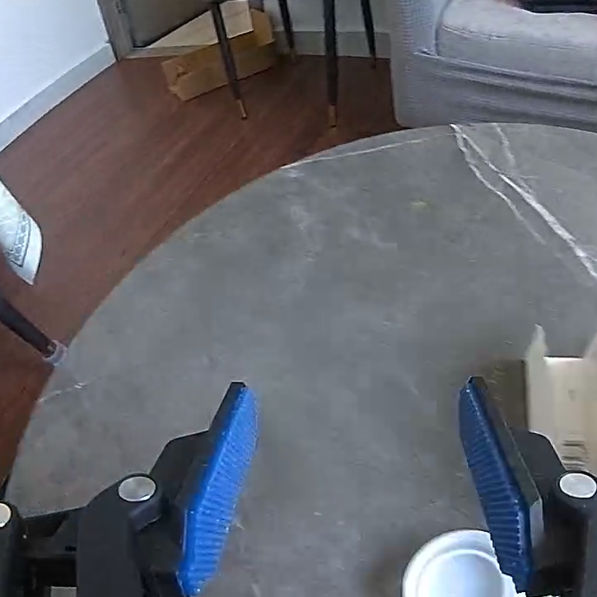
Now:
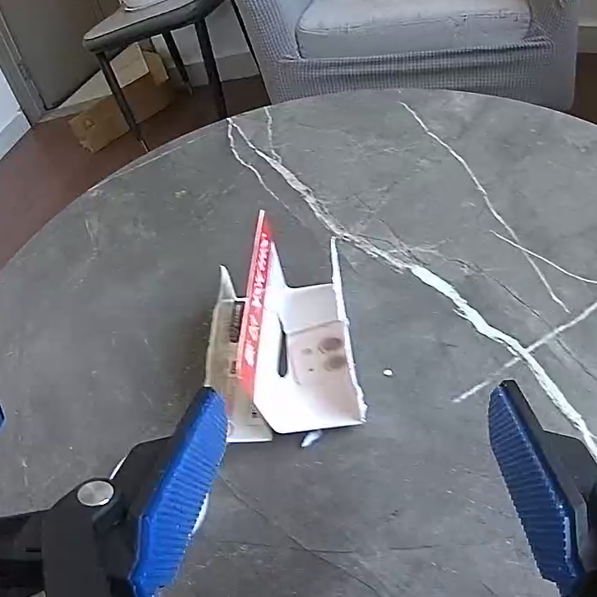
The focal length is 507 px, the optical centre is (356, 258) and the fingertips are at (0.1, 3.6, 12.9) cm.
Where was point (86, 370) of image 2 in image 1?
[325, 406]
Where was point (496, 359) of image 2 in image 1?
out of view
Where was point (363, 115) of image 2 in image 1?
out of view
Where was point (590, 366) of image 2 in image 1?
out of view
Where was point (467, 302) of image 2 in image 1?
out of view
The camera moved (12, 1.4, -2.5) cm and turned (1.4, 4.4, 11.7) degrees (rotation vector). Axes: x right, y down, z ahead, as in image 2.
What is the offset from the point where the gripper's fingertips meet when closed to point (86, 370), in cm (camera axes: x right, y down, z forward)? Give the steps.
Match in image 1: (325, 406)
Lens distortion: too large to triangulate
Depth by eye ≈ 22.1 cm
Right of the camera ≈ -13.4 cm
Down from the camera ≈ 5.5 cm
Offset = (right, down, depth) - fingertips = (-13.4, 5.5, 22.1) - (0.1, 3.6, 12.9) = (-13.5, 1.9, 9.2) cm
Between the fingers? no
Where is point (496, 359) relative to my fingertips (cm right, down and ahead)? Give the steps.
Match in image 1: out of view, so can't triangulate
Depth by eye ≈ 18.8 cm
Right of the camera ≈ 5.4 cm
Down from the camera ≈ 3.9 cm
Offset = (right, down, depth) - fingertips = (5.4, 3.9, 18.8) - (0.1, 3.6, 12.9) = (5.3, 0.3, 5.9) cm
Between the fingers? no
